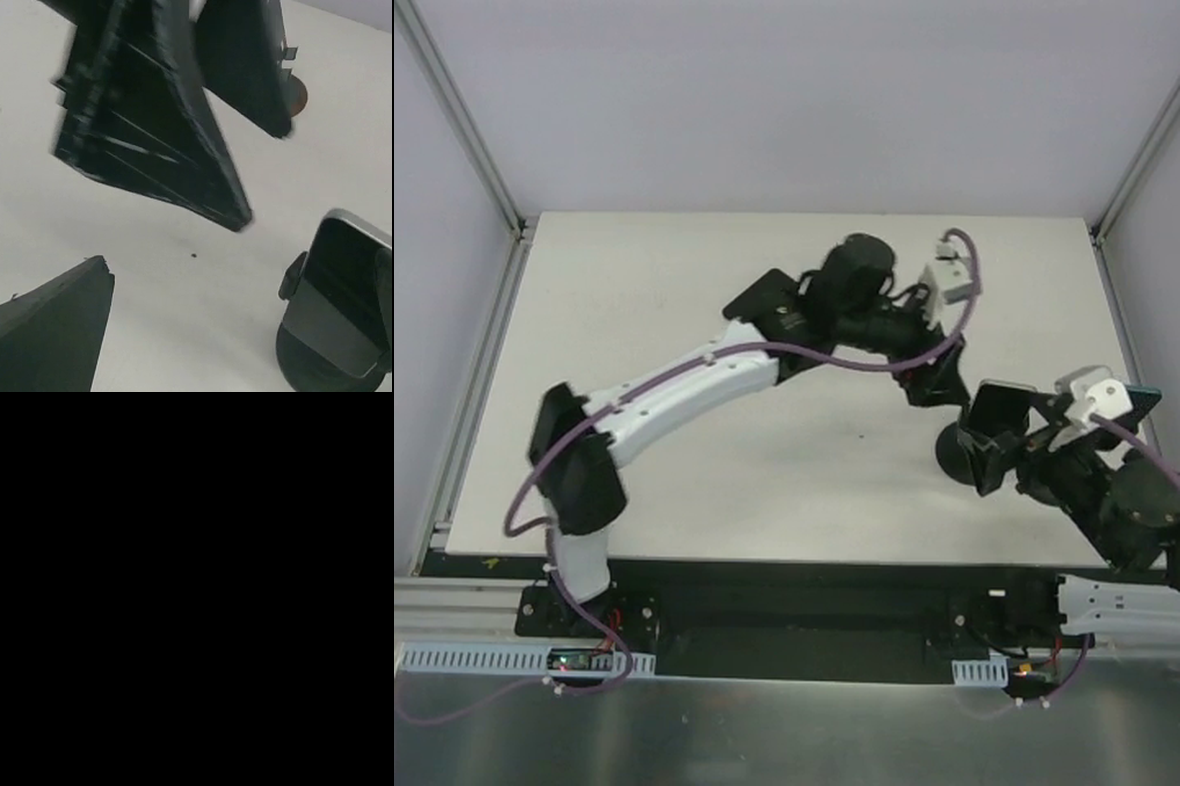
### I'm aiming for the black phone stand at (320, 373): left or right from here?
right

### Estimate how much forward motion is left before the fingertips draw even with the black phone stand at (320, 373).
2.7 inches

